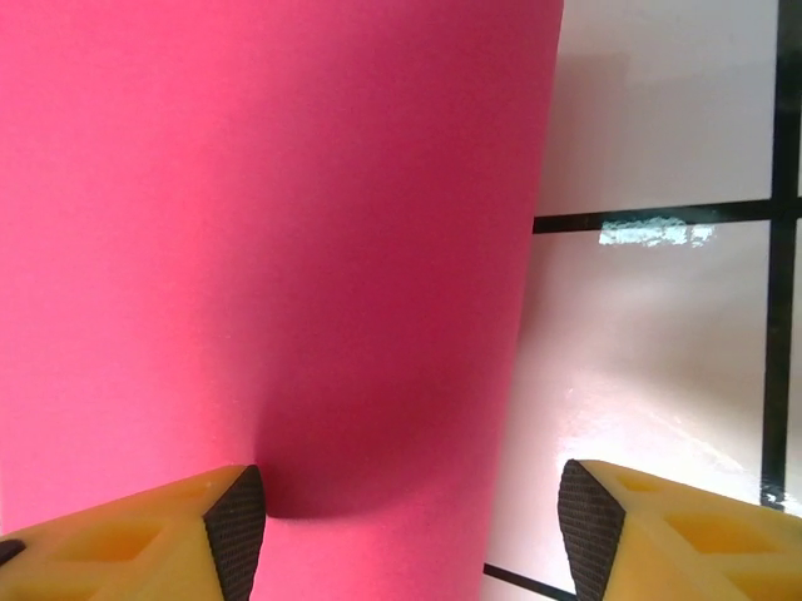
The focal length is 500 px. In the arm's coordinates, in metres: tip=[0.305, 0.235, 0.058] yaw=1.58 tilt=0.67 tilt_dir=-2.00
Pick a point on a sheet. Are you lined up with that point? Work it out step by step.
Sheet: pixel (275, 226)
Where the gripper would land if it went straight down: (415, 485)
Gap right in the image: about -0.019 m
Gap up in the image: about 0.049 m
Image right, in the arm's axes = (cos(yaw), sin(yaw)) = (cos(1.58), sin(1.58)) = (-0.009, 1.000)
Image up, in the arm's axes = (-sin(yaw), cos(yaw)) = (-1.000, -0.009)
Move = gap right * image right + gap up * image up = -0.019 * (-0.009, 1.000) + 0.049 * (-1.000, -0.009) = (-0.049, -0.019) m
New position = tip + move = (0.305, 0.235) + (-0.049, -0.019) = (0.256, 0.216) m
Distance to move = sqrt((-0.049)^2 + (-0.019)^2) = 0.053 m
Lined up (within 0.02 m)? 0.053 >= 0.02, so no
